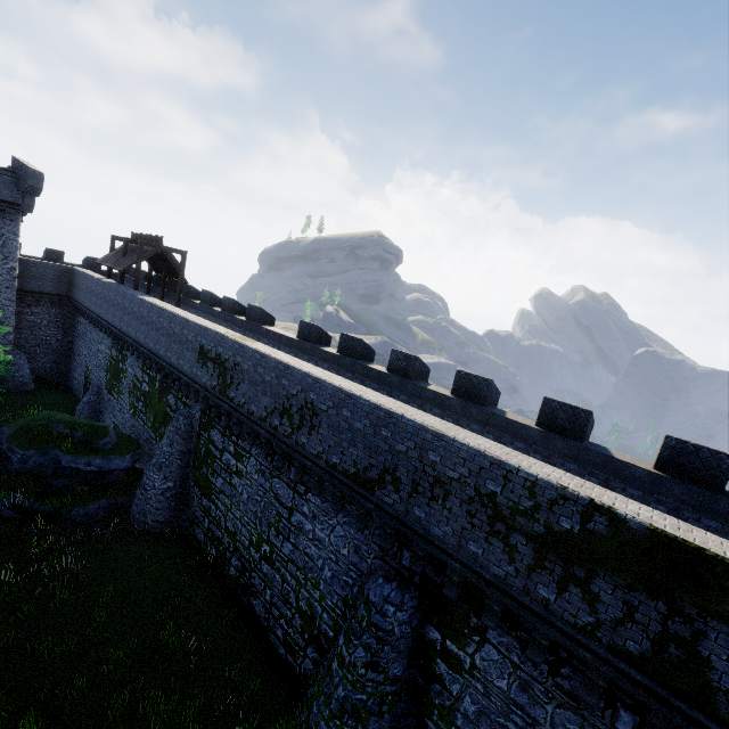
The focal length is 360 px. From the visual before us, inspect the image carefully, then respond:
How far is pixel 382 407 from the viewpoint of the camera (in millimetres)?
9805

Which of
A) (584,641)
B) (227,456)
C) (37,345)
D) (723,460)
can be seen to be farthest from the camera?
(37,345)

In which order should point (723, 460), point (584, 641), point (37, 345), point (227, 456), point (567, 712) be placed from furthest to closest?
point (37, 345), point (227, 456), point (723, 460), point (567, 712), point (584, 641)

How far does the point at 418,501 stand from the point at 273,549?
740 cm

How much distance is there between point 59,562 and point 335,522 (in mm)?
12256

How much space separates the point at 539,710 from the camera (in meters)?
7.64

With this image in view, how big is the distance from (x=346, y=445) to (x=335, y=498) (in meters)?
2.01

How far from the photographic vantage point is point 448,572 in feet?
28.3

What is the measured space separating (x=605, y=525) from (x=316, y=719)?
8928mm

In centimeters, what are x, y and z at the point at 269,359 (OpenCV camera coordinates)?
(-342, -18, 1311)

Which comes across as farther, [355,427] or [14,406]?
[14,406]

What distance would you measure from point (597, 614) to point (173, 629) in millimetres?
13573

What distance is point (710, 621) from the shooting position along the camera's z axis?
18.5 feet

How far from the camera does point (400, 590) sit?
9.69 meters

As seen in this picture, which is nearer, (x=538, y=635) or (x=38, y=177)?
(x=538, y=635)

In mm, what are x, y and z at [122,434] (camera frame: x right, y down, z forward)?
(-14028, 4060, 21125)

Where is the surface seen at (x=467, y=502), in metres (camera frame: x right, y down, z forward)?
(2.32, 3.12, 8.21)

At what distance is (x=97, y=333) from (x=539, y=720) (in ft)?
110

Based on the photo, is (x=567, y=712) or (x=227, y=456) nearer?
(x=567, y=712)

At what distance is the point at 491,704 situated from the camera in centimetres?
828

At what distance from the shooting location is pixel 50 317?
32.2 metres

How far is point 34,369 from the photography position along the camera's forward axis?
3234cm

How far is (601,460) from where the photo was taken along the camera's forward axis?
9.95 meters
